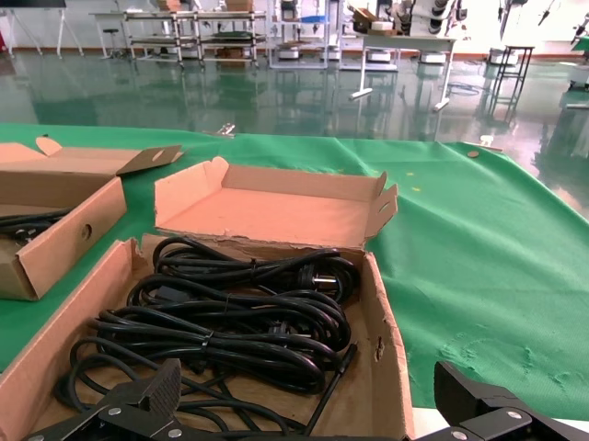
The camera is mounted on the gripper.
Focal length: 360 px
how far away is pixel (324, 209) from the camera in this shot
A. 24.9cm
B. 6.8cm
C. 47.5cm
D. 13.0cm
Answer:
C.
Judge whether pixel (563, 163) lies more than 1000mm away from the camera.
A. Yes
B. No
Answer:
A.
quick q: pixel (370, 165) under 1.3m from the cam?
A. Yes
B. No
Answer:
A.
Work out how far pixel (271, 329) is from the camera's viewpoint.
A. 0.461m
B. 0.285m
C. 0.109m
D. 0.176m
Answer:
B.
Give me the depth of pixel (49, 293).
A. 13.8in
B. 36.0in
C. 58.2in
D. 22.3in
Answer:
A.
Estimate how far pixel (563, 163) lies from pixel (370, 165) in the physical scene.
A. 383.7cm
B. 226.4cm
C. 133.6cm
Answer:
B.
